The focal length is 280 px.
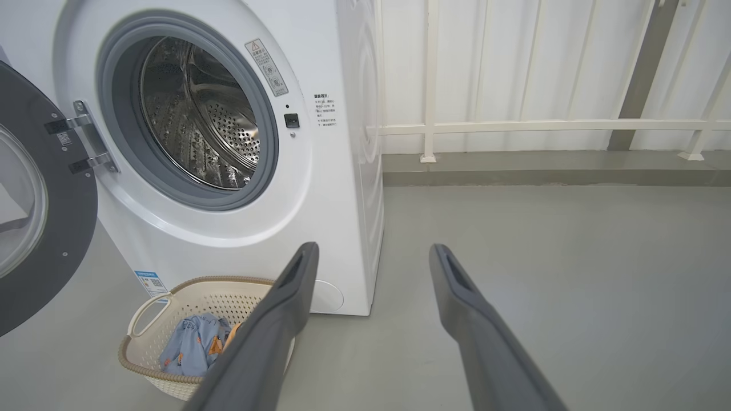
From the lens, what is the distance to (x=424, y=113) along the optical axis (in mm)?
1261

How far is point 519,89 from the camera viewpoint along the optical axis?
1.161 m

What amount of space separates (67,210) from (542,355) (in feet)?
2.946

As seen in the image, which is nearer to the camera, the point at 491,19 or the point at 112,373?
the point at 112,373

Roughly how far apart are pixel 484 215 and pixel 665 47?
0.999m

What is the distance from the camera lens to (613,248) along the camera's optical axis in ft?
2.598

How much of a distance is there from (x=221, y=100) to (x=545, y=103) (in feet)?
4.009

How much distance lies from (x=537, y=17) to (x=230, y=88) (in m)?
1.105

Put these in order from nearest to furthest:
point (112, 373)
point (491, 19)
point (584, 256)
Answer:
1. point (112, 373)
2. point (584, 256)
3. point (491, 19)

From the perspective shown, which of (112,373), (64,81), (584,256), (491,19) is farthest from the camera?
(491,19)

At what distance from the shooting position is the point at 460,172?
1.224m

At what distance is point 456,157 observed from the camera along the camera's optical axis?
1.345 metres

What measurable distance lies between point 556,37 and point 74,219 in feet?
4.992

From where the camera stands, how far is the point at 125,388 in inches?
21.33

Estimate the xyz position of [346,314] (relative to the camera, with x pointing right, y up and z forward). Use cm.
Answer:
(-3.6, -24.7, 63.1)

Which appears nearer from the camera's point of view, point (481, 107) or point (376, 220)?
point (376, 220)

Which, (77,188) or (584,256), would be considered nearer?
(77,188)

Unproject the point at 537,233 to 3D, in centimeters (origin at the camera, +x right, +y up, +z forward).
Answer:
(55.3, -9.4, 89.1)

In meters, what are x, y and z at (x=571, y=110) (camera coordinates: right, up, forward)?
(0.836, 0.375, 1.107)

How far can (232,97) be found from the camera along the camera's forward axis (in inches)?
27.45

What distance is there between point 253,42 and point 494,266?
0.751 m

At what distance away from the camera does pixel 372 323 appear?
63.8 centimetres

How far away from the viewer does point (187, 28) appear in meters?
0.394
